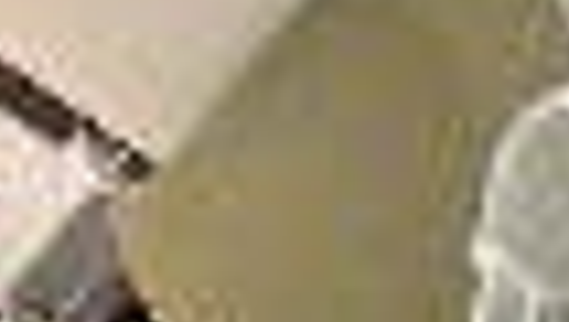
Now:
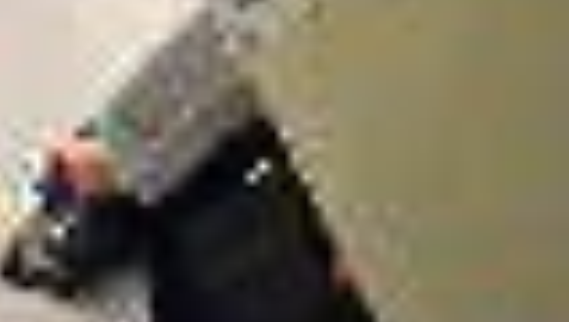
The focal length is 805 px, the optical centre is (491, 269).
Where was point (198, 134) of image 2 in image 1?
[90, 313]
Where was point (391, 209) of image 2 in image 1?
out of view
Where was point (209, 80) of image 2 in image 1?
[97, 262]
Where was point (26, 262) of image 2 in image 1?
out of view
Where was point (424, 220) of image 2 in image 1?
out of view
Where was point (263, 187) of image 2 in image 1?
out of view
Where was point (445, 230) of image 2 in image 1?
out of view
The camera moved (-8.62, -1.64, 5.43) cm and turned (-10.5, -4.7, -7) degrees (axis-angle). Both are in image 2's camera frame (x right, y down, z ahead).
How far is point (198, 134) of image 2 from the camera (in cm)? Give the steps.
In image 1: (90, 313)
Lens distortion: too large to triangulate
Depth by eye ≈ 137.7 cm
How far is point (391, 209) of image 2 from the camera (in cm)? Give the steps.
In image 1: out of view, so can't triangulate
Depth by eye ≈ 66.1 cm
